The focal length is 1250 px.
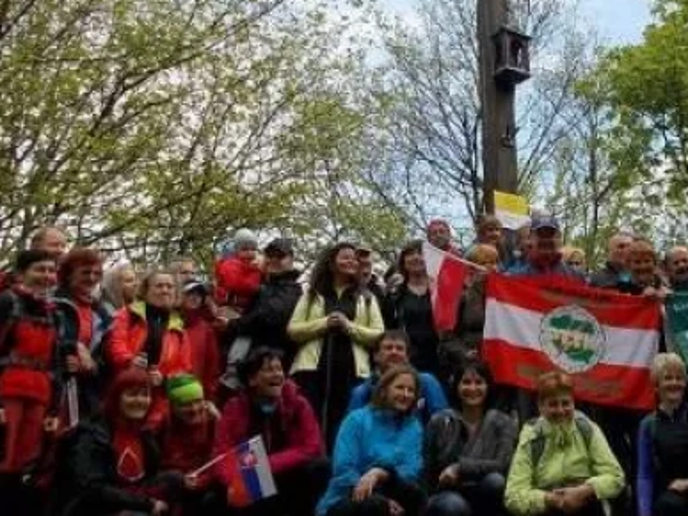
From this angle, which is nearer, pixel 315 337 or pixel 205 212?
pixel 315 337

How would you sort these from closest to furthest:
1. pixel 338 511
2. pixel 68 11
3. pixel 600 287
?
pixel 338 511 < pixel 600 287 < pixel 68 11

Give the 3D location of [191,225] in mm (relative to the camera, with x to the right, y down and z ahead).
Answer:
(-2191, -486, 18758)

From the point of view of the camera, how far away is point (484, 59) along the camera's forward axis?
36.8ft

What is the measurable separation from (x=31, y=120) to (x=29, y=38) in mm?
1023

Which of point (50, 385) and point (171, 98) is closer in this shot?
point (50, 385)

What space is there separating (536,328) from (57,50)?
31.0 feet

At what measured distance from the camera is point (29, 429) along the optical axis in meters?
7.49

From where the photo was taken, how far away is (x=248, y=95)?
18.8 meters

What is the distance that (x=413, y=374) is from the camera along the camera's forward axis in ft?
25.7

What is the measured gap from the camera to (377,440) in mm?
7707

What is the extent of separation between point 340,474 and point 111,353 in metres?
1.65

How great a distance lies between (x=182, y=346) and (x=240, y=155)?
11.1 m

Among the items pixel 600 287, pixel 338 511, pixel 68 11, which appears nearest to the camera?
pixel 338 511

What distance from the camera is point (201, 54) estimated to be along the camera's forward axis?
17.4 m

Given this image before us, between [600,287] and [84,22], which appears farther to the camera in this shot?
[84,22]

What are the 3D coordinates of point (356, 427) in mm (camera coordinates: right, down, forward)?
(84, 1043, 7788)

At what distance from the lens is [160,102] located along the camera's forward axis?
1724 centimetres

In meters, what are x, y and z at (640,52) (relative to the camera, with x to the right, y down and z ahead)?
(6.45, -4.49, 26.63)

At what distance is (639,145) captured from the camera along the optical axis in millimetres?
27171

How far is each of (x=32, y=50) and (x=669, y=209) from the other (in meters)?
17.2

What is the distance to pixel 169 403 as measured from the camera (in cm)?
810

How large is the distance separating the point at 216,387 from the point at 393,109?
2211cm
